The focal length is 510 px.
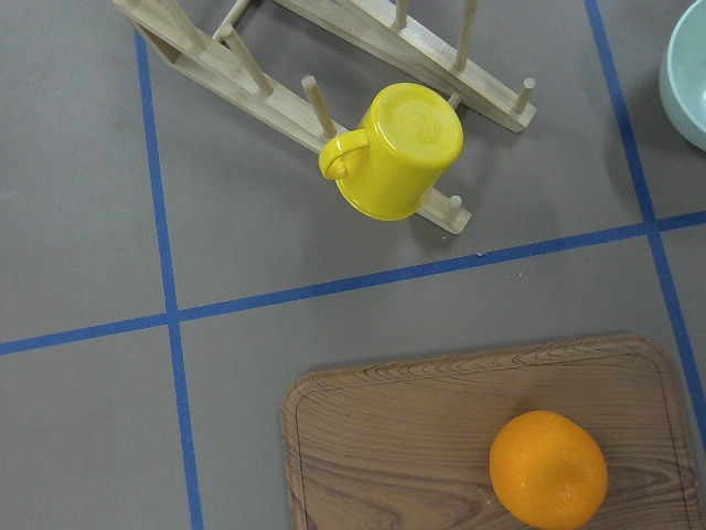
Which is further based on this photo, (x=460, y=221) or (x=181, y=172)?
(x=181, y=172)

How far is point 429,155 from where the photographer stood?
323 millimetres

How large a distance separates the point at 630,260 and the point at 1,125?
57.6 centimetres

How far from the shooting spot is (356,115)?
1.457 ft

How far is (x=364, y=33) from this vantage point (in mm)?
439

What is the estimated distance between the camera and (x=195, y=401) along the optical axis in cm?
42.9

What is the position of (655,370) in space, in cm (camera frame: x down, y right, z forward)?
(7.7, 22.6, 38.1)

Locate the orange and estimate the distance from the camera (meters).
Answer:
[548, 469], 0.327 meters

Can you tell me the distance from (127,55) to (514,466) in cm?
48.0

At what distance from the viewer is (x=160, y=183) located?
459mm

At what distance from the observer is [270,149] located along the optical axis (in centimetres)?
45.2

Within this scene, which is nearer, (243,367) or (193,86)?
(243,367)

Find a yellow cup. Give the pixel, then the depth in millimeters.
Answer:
(397,149), 318 millimeters

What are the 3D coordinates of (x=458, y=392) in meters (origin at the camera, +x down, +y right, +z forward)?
(0.096, 0.081, 0.394)

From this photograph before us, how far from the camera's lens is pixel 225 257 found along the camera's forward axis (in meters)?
0.443

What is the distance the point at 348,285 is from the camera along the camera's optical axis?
0.428 m

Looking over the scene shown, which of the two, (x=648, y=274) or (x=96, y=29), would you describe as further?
(x=96, y=29)

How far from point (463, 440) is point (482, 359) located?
6.2 cm

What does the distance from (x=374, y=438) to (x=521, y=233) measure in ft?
0.662
